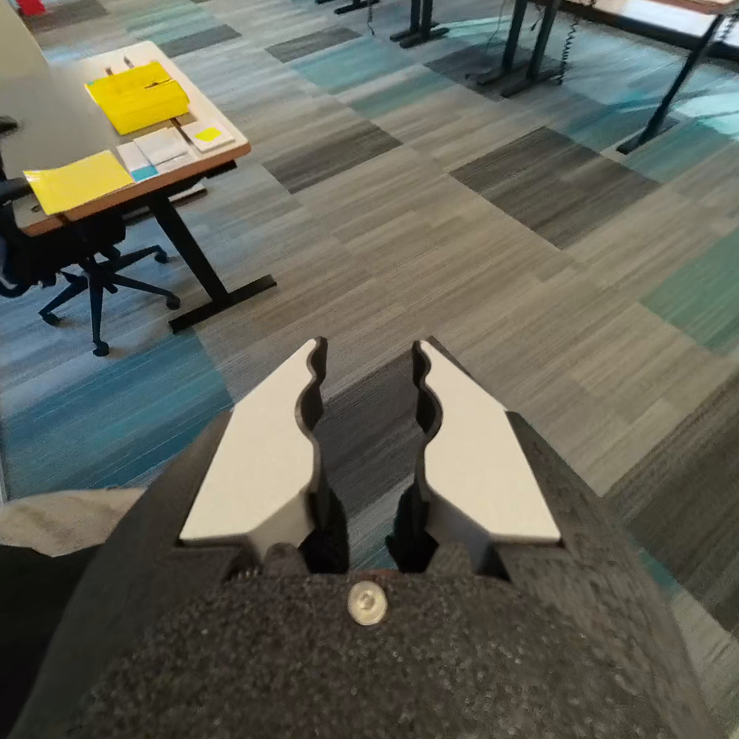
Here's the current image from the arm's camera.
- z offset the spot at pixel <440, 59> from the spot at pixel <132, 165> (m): 1.9
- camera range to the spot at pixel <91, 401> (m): 1.5
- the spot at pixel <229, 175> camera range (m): 2.3
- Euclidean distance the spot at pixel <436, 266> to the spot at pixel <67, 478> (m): 1.9
